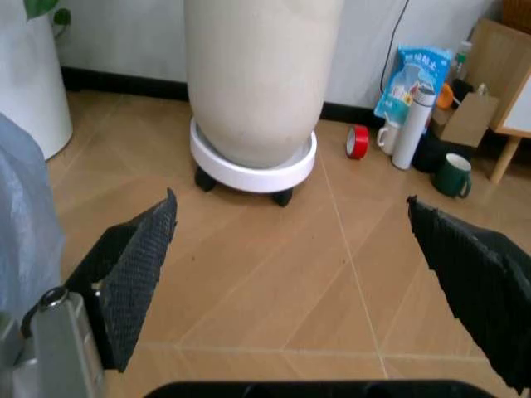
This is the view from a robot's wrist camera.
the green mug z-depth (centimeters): 89.5
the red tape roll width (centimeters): 8.2
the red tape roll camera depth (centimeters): 96.4
